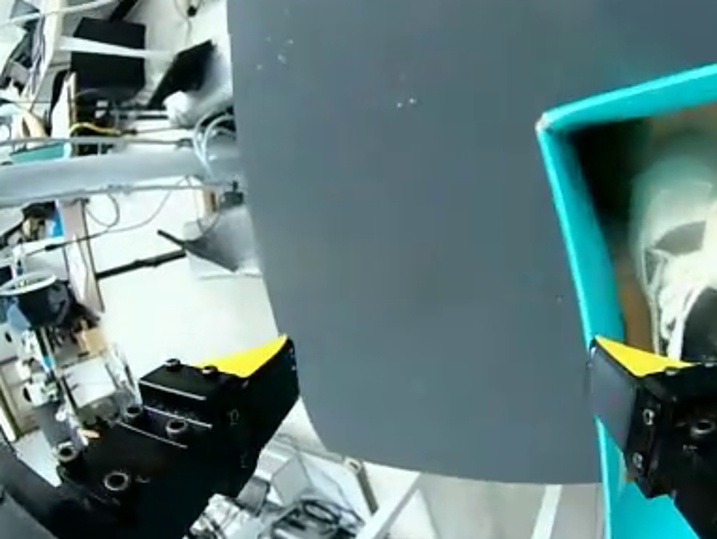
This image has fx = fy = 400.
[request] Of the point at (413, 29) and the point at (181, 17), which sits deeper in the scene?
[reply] The point at (181, 17).
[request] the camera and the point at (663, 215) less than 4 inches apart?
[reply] No.
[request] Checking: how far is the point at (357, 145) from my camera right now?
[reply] 15.8 inches.
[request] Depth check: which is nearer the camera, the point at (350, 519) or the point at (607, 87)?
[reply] The point at (607, 87).
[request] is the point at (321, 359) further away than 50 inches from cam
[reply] No.
